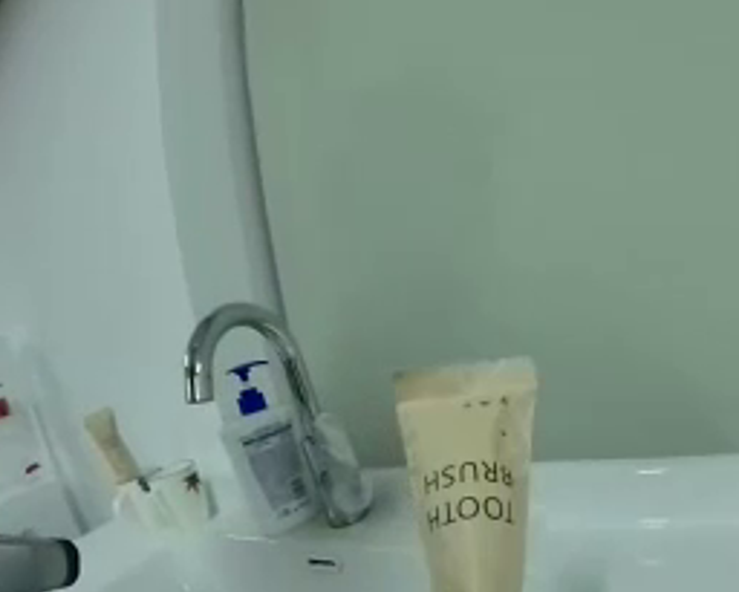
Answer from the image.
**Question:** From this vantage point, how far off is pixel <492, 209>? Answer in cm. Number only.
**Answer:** 56.0

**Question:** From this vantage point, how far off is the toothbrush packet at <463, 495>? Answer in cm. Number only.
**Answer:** 11.4

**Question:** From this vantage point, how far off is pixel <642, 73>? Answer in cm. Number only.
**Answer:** 45.2

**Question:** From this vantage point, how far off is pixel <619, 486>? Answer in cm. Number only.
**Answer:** 33.6

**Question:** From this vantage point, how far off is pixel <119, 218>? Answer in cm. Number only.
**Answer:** 80.7

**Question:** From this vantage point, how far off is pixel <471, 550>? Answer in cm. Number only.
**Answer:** 10.0

